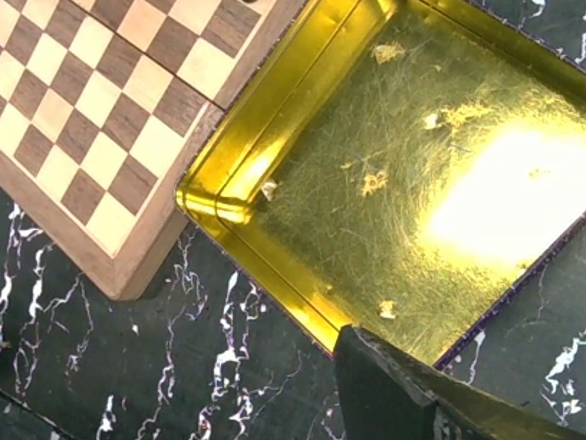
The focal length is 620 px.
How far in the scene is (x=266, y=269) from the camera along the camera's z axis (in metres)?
0.37

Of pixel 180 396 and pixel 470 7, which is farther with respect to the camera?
pixel 180 396

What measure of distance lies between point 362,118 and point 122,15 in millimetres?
179

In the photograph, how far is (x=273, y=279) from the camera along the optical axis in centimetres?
36.2

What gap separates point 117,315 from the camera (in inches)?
16.78

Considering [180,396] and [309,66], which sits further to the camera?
[180,396]

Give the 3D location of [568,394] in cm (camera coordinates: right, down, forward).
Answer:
(13.3, 8.6, 32.3)

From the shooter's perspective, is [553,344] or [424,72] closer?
[553,344]

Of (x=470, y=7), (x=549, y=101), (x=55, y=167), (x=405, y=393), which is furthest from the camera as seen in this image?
(x=55, y=167)

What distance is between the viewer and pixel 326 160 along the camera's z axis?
376 millimetres

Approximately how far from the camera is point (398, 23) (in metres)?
0.37

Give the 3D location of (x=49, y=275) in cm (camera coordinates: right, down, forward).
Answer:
(-18.6, 4.2, 45.3)

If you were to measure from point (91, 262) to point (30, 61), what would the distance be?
162 mm

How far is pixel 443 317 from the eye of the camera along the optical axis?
1.124 ft

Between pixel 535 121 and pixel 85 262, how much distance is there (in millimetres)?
281

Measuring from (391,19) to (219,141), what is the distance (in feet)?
0.39

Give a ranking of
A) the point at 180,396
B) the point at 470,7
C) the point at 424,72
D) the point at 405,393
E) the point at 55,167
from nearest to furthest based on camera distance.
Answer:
the point at 405,393 < the point at 470,7 < the point at 424,72 < the point at 180,396 < the point at 55,167

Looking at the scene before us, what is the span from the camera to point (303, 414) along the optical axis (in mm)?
369

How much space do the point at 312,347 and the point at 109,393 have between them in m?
0.16

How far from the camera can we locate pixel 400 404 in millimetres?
107

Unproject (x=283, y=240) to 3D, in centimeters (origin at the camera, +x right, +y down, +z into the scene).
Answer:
(-0.7, 1.3, 38.1)

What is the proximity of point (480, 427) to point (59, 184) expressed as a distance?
0.39 m

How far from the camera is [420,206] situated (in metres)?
0.35
